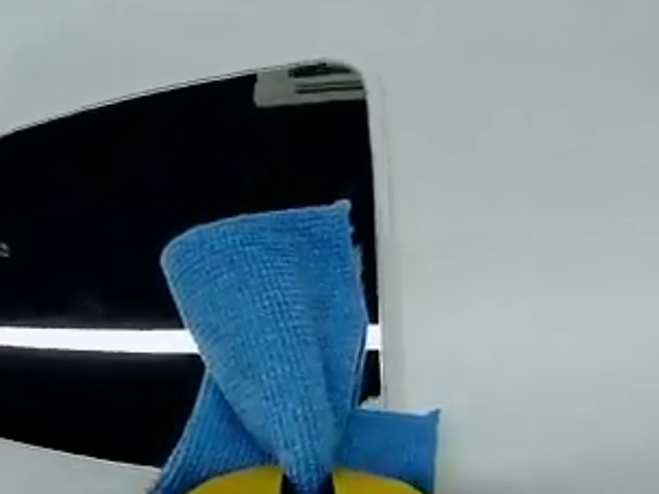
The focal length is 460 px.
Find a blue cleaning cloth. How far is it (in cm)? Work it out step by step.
Pixel: (264, 283)
Opposite edges: (261, 214), (295, 487)
Apparent size = √((295 − 261)² + (487 − 214)²) = 275 px
Actual size ≈ 6.9 cm
Depth = focal length × actual size / apparent size = 460 × 6.9 / 275 = 11.5 cm
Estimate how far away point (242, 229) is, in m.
0.12
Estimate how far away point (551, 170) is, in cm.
14.8
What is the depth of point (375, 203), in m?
0.15
